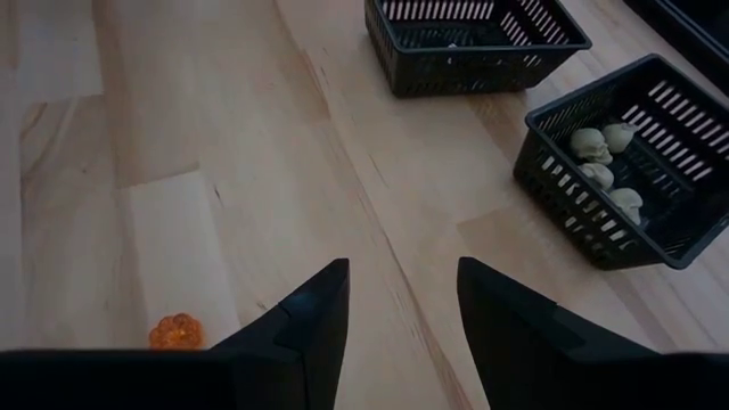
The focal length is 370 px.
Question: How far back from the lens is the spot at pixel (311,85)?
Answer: Looks like 27.6 centimeters.

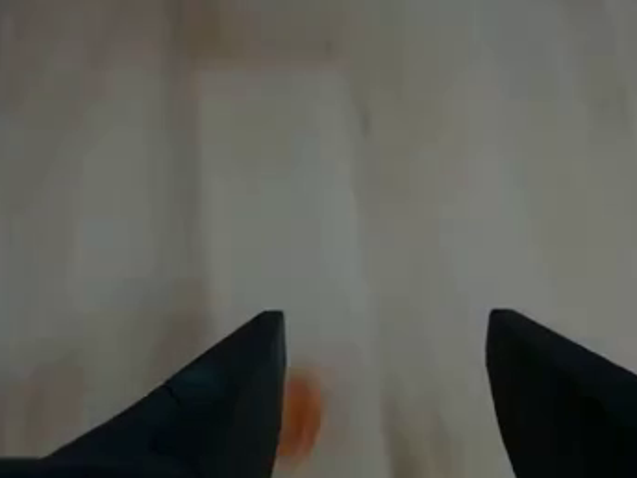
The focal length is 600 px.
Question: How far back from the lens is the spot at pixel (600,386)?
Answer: Looks like 7.4 centimeters.

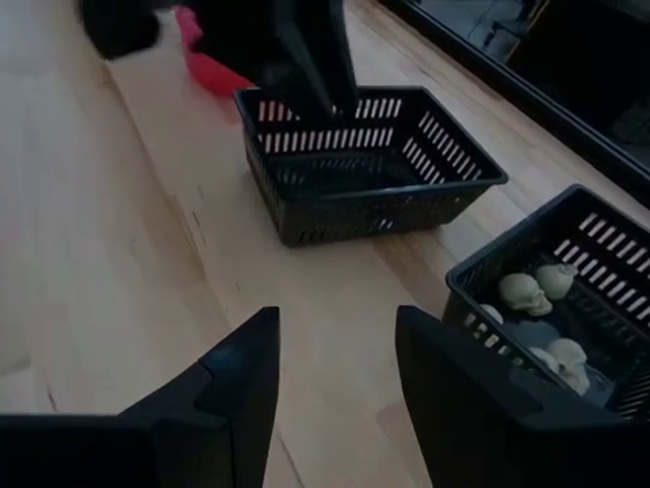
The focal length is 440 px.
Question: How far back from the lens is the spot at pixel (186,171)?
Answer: Looks like 30.1 centimeters.

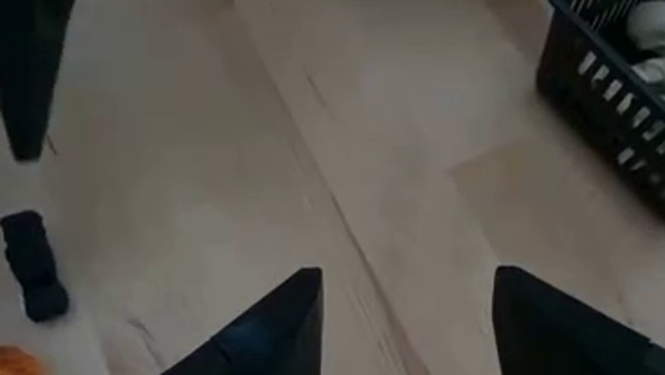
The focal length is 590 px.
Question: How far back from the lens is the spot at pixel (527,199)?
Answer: Looks like 23.1 centimeters.

